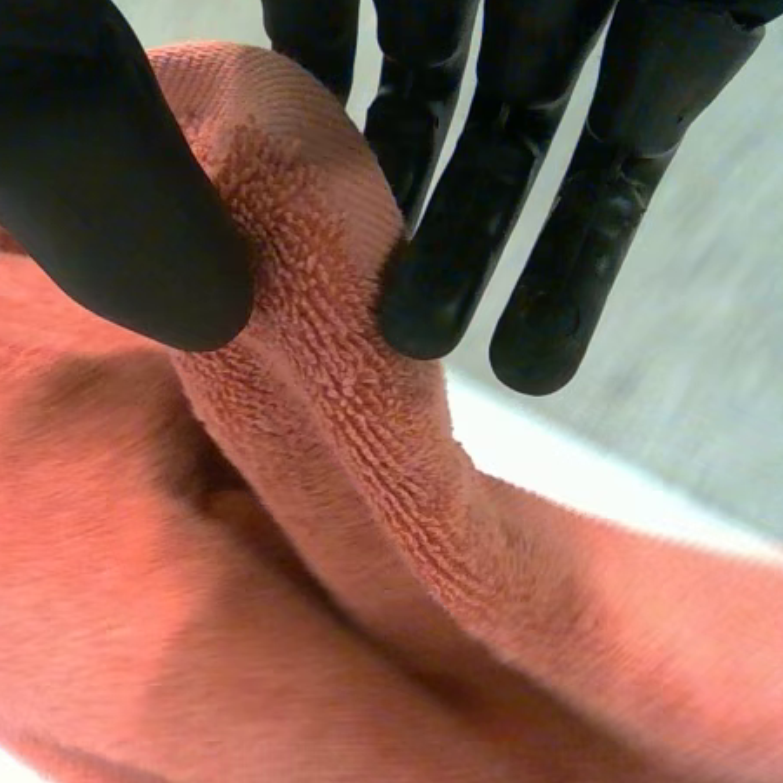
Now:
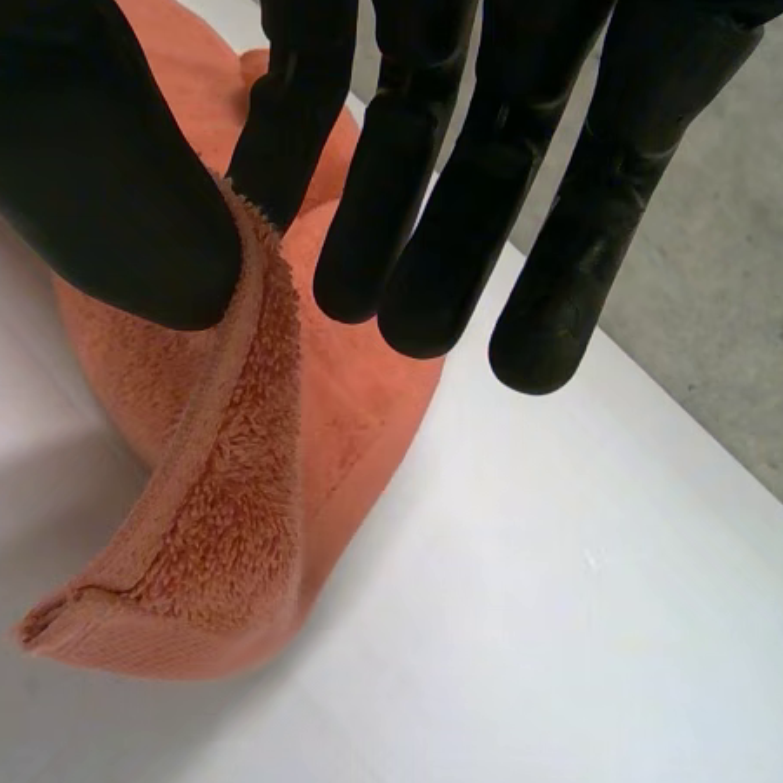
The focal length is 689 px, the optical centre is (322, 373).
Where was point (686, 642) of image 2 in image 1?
out of view
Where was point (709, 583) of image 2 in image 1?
out of view
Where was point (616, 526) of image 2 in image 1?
out of view
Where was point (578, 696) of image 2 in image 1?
out of view
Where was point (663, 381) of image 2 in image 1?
[780, 550]
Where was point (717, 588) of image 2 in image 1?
out of view
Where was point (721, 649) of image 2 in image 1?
out of view
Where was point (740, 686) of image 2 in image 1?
out of view
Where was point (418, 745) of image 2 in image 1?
out of view
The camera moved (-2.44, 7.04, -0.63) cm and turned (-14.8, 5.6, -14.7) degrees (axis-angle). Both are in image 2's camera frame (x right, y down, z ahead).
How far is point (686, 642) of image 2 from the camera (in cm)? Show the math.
Same point in image 1: out of view, so can't triangulate
Estimated depth ≈ 32.4 cm
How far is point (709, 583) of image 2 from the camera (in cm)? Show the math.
Same point in image 1: out of view, so can't triangulate
Estimated depth ≈ 38.8 cm
